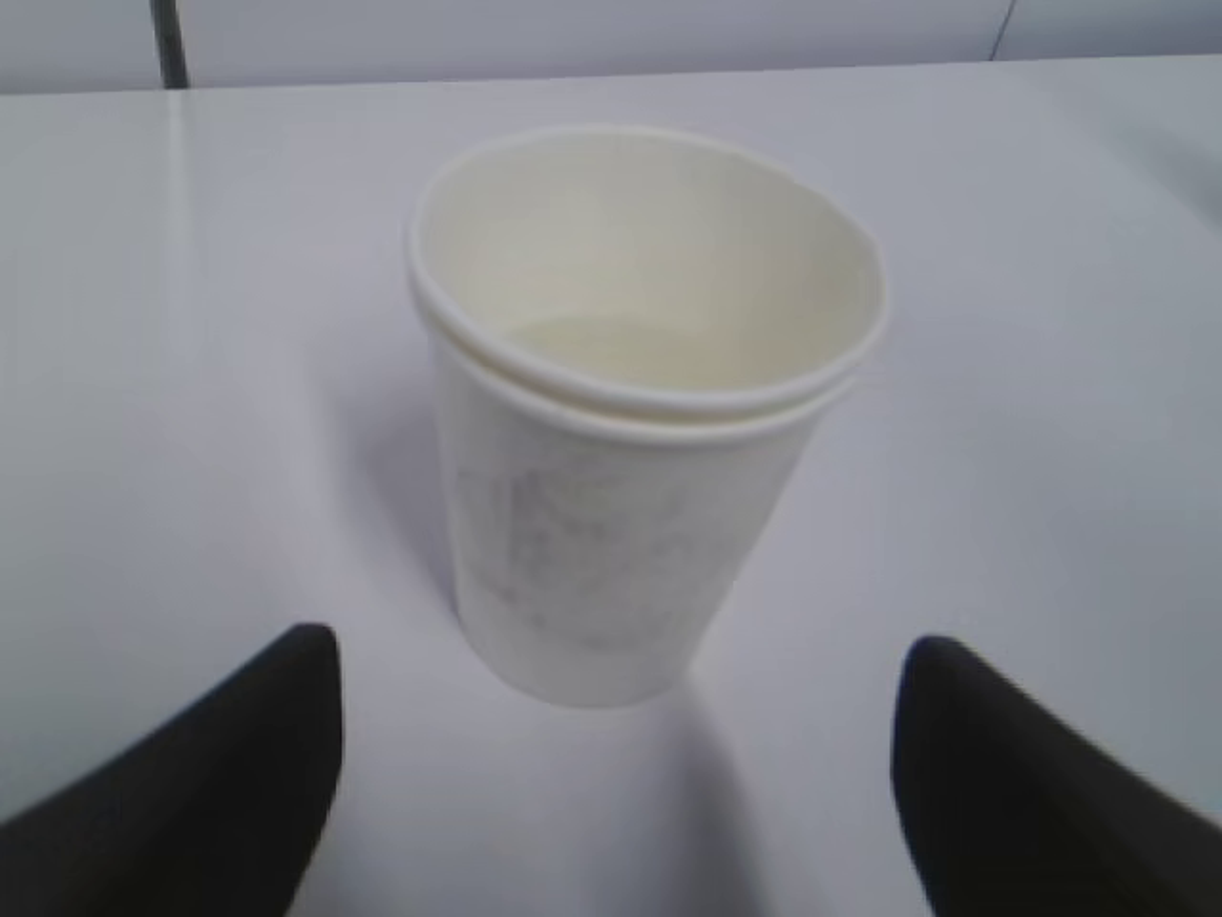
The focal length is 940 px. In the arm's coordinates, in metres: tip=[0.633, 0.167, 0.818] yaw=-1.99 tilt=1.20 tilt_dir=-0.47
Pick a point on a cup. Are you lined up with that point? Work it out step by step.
Cup: at (640, 409)
Where the gripper would land, going straight down: (589, 836)
Gap right in the image: about -0.003 m
Gap up in the image: about 0.019 m
Image right, in the arm's axes = (cos(yaw), sin(yaw)) = (cos(-1.99), sin(-1.99)) = (-0.407, -0.913)
Image up, in the arm's axes = (-sin(yaw), cos(yaw)) = (0.913, -0.407)
Move = gap right * image right + gap up * image up = -0.003 * (-0.407, -0.913) + 0.019 * (0.913, -0.407) = (0.019, -0.005) m
Goal = tip + move = (0.633, 0.167) + (0.019, -0.005) = (0.652, 0.162) m
Length of the move = sqrt(0.019^2 + (-0.005)^2) = 0.01965 m
Lined up (within 0.02 m)? 0.01965 < 0.02, so yes
